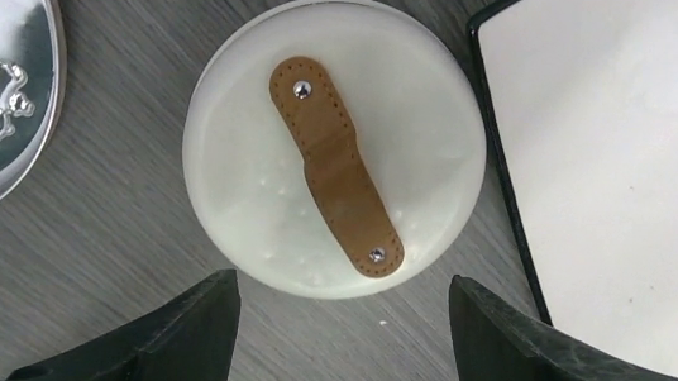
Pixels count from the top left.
Query: In the left-right direction, how far is the brown strap seen at column 305, row 96 from the fingers?
Result: left 1 cm
Query: I need to line up with the round white lid seen at column 409, row 98. How far sideways?
A: right 2 cm B: left 2 cm
Result: A: right 2 cm
Query: The brown strap seen at column 305, row 96: how far in front of the fingers, along the direction the hand points?
A: 2 cm B: 23 cm C: 10 cm D: 5 cm
Result: D: 5 cm
Query: How far forward must the end effector still travel before its fingertips come level with the round white lid seen at column 409, row 98?
A: 54 cm B: 5 cm C: 11 cm D: 25 cm
Result: B: 5 cm
